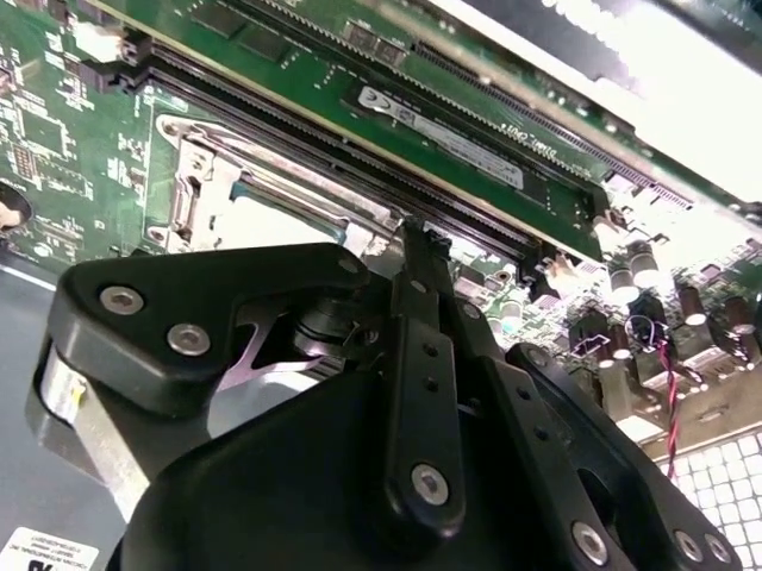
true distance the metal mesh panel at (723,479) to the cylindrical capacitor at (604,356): 53 mm
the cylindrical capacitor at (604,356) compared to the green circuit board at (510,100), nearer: the green circuit board
